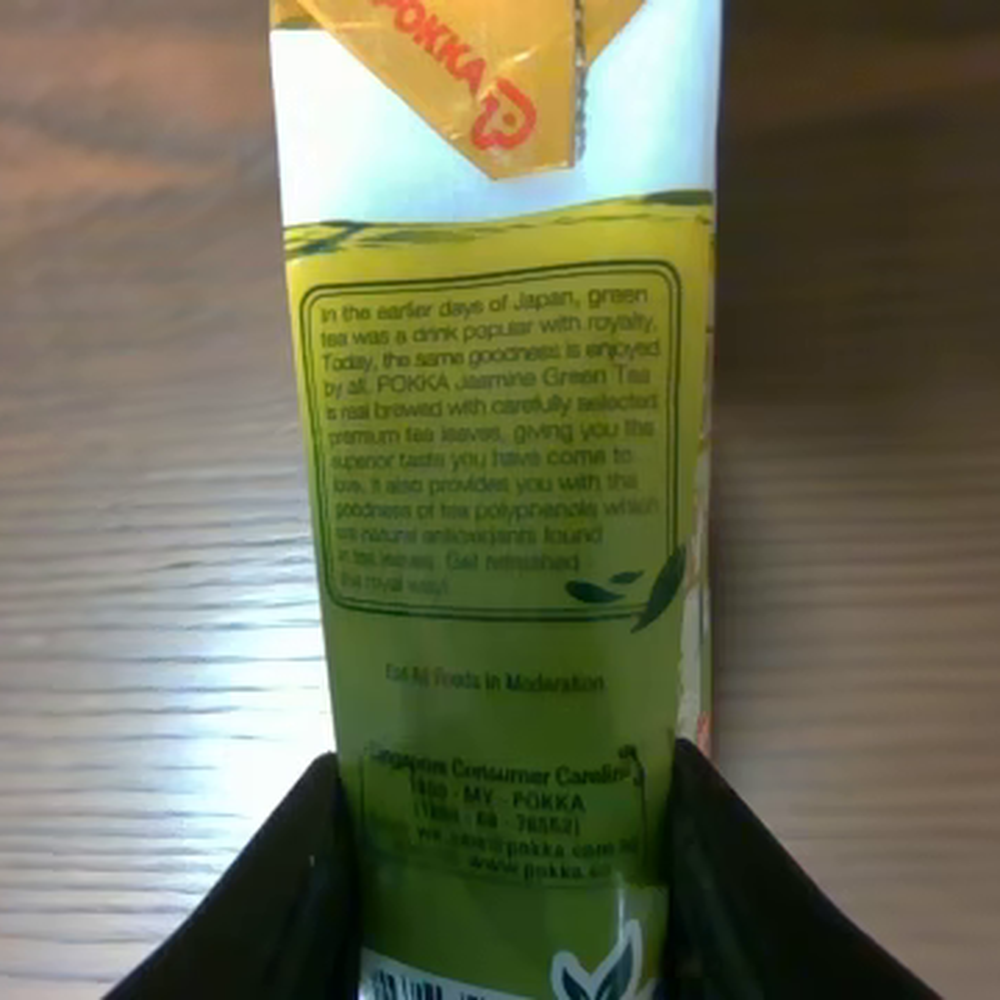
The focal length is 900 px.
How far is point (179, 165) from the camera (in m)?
0.148
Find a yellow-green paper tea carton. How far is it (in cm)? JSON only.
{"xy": [498, 418], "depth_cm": 7.5}
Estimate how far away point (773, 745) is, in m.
0.159
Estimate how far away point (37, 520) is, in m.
0.162
